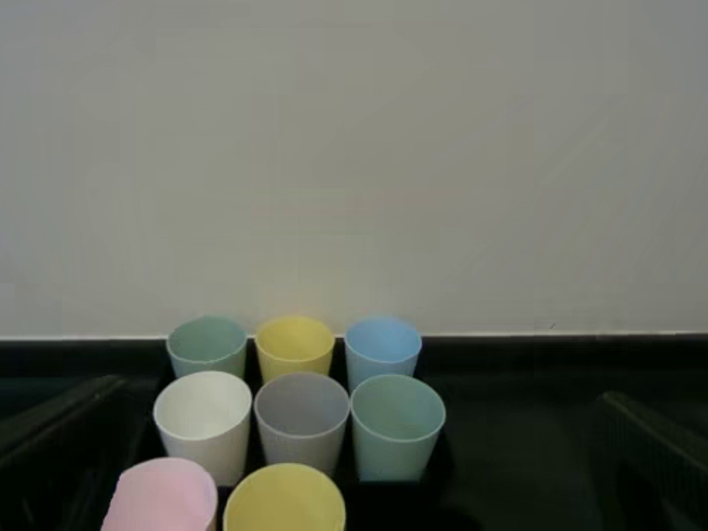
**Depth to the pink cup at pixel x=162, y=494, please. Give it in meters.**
Maybe 0.307 m.

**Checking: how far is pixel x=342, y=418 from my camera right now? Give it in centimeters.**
38.5 cm from the camera.

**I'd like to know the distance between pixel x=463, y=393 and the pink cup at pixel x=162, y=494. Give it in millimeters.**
Around 337 mm, point to point.

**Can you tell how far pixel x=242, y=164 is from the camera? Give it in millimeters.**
It's roughly 436 mm from the lens.

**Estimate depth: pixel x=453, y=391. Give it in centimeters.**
The camera is 53.7 cm from pixel x=453, y=391.

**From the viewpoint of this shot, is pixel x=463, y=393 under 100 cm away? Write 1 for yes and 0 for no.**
1

